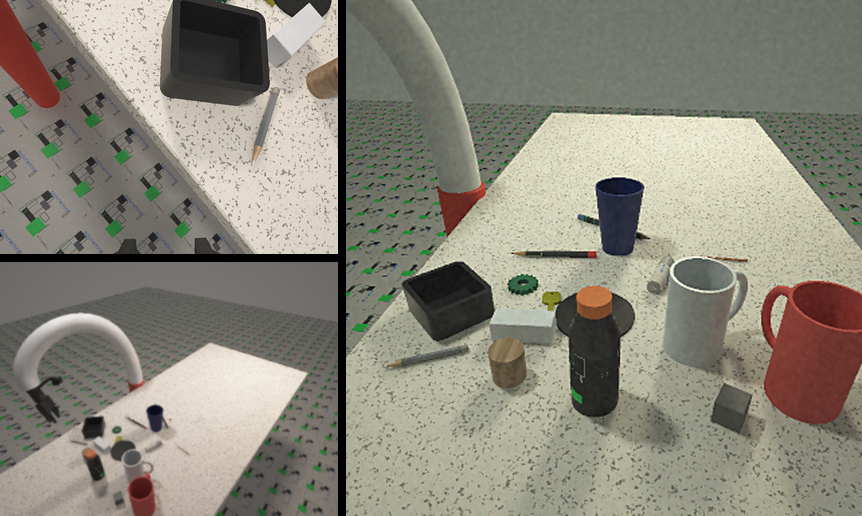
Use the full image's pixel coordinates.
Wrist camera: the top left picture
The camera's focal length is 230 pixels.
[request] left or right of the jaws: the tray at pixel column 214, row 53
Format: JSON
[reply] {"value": "right"}
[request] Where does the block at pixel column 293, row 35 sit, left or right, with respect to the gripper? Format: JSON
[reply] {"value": "right"}
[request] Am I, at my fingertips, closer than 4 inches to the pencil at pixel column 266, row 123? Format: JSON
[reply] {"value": false}
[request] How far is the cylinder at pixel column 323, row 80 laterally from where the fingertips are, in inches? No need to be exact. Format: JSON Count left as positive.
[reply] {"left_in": -7}
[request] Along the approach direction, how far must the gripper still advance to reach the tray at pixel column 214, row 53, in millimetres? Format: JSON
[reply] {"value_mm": 107}
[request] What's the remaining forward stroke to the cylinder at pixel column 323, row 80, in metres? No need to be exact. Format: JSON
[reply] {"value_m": 0.11}
